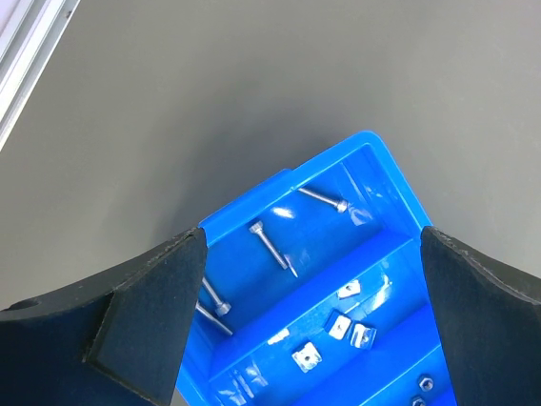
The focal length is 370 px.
<question>Nudging the small silver nut at 420,401 so it sits further from the image's vertical centre line means moving it which way, left or right?</question>
<answer>right</answer>
<question>Would pushing the small silver nut at 420,401 toward the gripper mean moving it rightward in the camera's view?</question>
<answer>no</answer>
